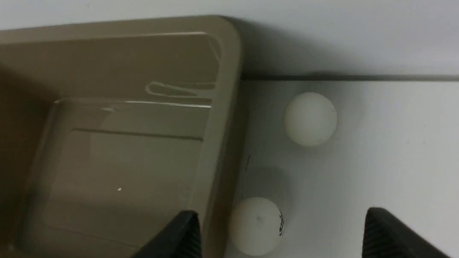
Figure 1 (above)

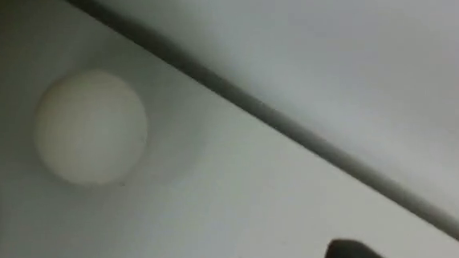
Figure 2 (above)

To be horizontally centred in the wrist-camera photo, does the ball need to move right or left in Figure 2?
Right
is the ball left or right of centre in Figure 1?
Right
